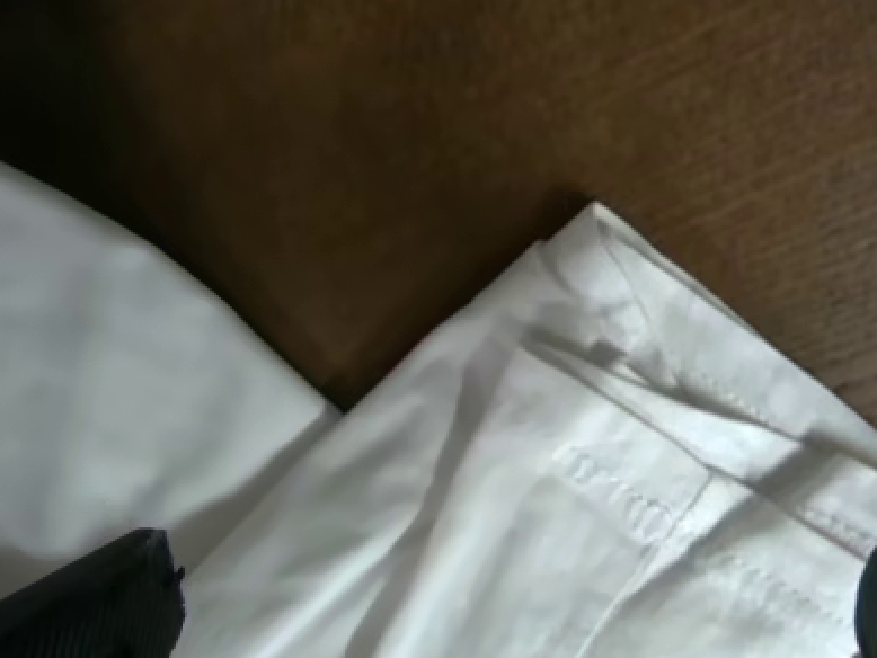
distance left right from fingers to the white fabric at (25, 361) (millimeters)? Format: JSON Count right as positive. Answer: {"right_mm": -134}
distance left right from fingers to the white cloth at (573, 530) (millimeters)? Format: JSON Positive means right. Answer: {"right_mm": 13}
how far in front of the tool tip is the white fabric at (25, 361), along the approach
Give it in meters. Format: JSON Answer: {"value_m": 0.100}
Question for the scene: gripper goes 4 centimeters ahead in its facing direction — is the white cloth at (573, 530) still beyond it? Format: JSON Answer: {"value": true}
